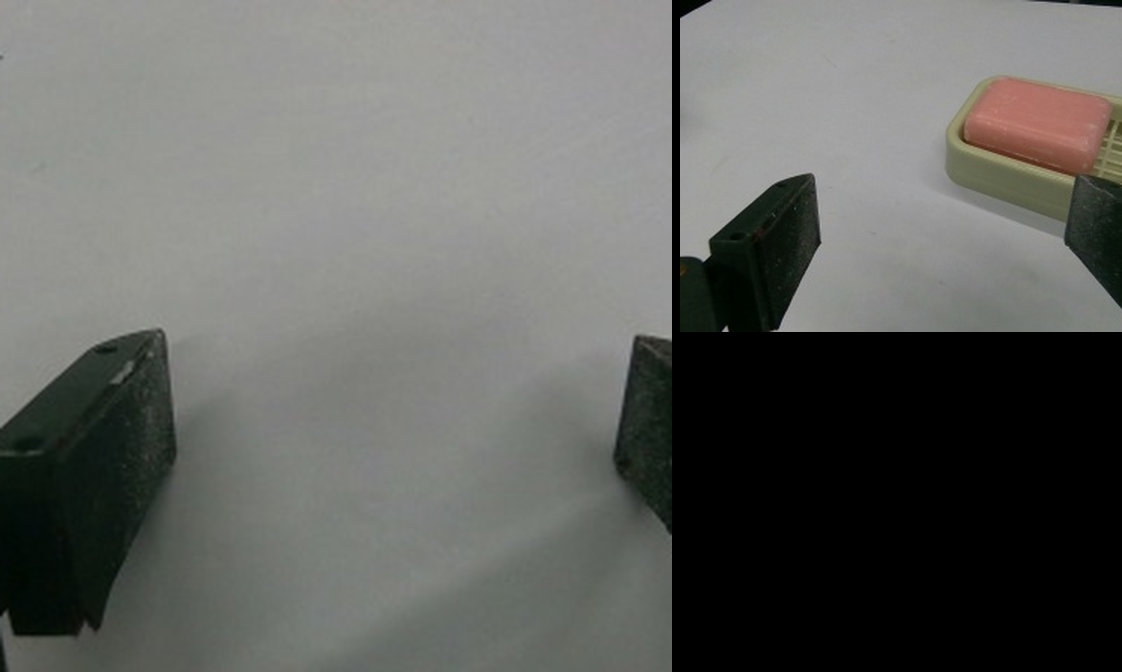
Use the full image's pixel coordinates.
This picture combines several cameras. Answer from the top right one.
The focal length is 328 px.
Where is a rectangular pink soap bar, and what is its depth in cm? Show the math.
Location: (1036, 126)
Edges: (976, 103), (1101, 141)
Apparent size = sqrt((1101 - 976)^2 + (141 - 103)^2) = 131 px
Physical size: about 7.4 cm
Distance = focal length * physical size / apparent size = 328 * 7.4 / 131 = 18.5 cm
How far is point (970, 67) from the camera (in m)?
0.31
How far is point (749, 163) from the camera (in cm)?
26.7
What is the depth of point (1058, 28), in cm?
33.5
